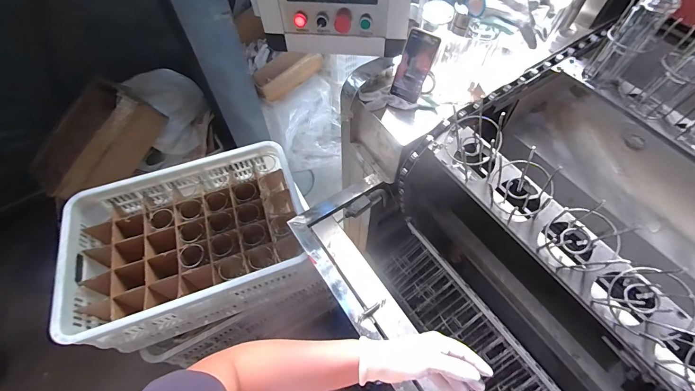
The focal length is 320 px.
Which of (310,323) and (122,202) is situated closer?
(122,202)

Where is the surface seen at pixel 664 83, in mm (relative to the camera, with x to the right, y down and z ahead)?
(693, -246, 702)

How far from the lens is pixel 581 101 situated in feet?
3.318

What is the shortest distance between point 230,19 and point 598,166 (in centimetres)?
127.7

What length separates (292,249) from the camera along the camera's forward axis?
0.904 m

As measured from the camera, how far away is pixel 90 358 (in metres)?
1.746

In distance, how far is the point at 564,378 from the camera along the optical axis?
1348mm

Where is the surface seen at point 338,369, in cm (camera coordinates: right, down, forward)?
(-1.2, 22.5, 41.6)

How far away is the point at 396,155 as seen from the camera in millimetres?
814

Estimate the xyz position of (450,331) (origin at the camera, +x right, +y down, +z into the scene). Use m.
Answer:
(0.303, 0.397, 0.941)

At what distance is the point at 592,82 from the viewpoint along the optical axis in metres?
0.787

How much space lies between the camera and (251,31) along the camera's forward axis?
193.2cm

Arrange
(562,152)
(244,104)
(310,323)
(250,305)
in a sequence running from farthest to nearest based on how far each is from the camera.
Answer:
(244,104)
(310,323)
(250,305)
(562,152)

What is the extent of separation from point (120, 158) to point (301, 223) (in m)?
1.154

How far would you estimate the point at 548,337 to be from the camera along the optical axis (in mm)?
1042

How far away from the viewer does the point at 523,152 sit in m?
0.903

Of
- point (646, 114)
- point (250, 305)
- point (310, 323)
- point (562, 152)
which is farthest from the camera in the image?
point (310, 323)

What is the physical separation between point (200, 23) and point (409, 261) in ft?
3.536

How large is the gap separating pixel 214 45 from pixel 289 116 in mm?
593

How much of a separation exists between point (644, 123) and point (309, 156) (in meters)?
1.709

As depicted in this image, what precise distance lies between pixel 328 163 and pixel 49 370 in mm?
1865

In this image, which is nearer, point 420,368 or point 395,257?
point 420,368

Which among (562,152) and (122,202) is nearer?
(562,152)
